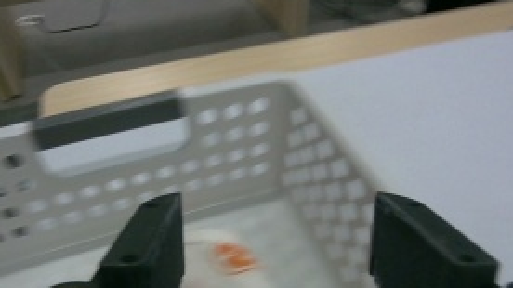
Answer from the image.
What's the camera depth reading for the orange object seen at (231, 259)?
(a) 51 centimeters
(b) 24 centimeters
(b)
